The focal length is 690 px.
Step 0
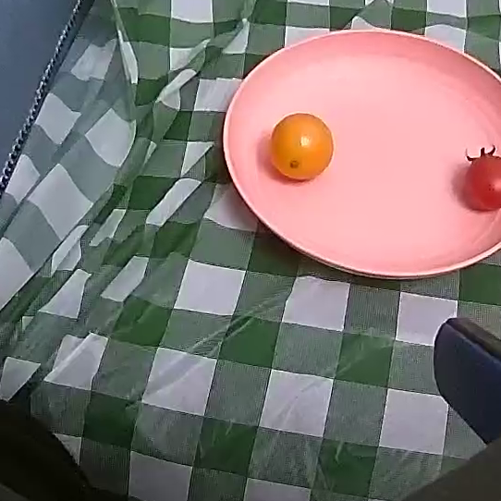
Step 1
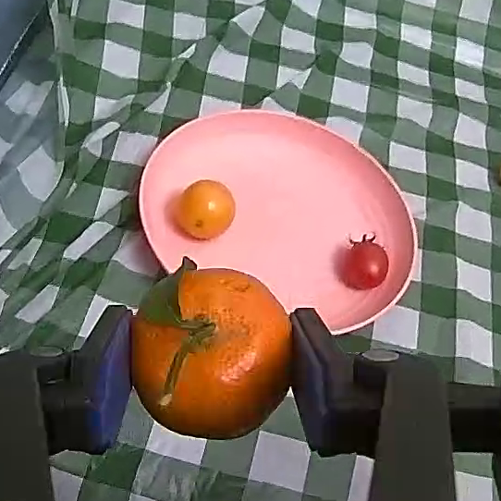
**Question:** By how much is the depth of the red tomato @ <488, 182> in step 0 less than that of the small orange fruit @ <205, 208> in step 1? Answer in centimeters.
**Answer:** 6.6 cm

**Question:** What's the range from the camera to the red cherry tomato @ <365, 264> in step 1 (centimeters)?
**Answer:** About 45.4 cm

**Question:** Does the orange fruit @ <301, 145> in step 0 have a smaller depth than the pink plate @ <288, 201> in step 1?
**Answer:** Yep

